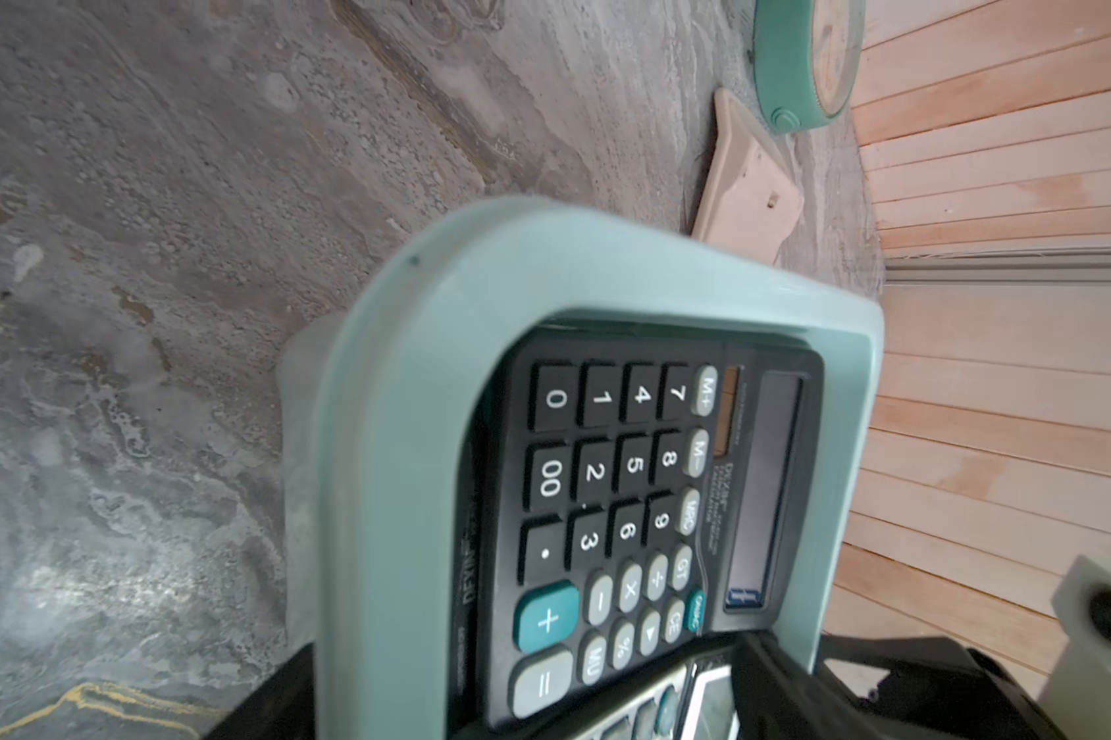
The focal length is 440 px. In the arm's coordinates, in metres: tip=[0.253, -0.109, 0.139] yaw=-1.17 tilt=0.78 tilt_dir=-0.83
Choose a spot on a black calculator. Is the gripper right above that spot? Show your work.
Black calculator: pixel (637, 481)
Where the gripper would land: (331, 479)
Error right in the image ≈ 0.038 m
Error up in the image ≈ 0.026 m
Image right, in the arm's axes = (cos(yaw), sin(yaw)) = (cos(-1.17), sin(-1.17)) = (0.390, -0.921)
Image up, in the arm's axes = (-sin(yaw), cos(yaw)) = (0.921, 0.390)
Move = error right * image right + error up * image up = 0.038 * (0.390, -0.921) + 0.026 * (0.921, 0.390) = (0.039, -0.025) m
New position = tip + move = (0.253, -0.109) + (0.039, -0.025) = (0.292, -0.134) m
Distance to move = sqrt(0.039^2 + (-0.025)^2) = 0.046 m
Lined up (within 0.02 m)? 0.046 >= 0.02, so no
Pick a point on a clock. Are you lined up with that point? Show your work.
Clock: pixel (808, 34)
Where the gripper would land: (331, 479)
Error right in the image ≈ 0.331 m
Error up in the image ≈ 0.235 m
Image right, in the arm's axes = (cos(yaw), sin(yaw)) = (cos(-1.17), sin(-1.17)) = (0.390, -0.921)
Image up, in the arm's axes = (-sin(yaw), cos(yaw)) = (0.921, 0.390)
Move = error right * image right + error up * image up = 0.331 * (0.390, -0.921) + 0.235 * (0.921, 0.390) = (0.346, -0.213) m
New position = tip + move = (0.253, -0.109) + (0.346, -0.213) = (0.599, -0.322) m
Distance to move = sqrt(0.346^2 + (-0.213)^2) = 0.406 m
Lined up (within 0.02 m)? 0.406 >= 0.02, so no
